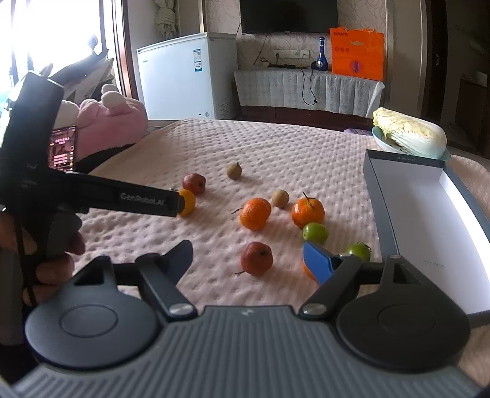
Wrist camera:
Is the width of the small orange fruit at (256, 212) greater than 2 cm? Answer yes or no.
yes
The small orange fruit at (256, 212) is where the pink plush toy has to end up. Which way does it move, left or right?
right
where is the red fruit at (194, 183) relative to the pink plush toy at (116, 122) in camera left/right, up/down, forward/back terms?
right: 23.2 cm / down: 14.8 cm / back: 12.7 cm
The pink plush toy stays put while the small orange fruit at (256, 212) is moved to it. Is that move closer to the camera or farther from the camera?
farther
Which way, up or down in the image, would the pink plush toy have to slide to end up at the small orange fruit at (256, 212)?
down
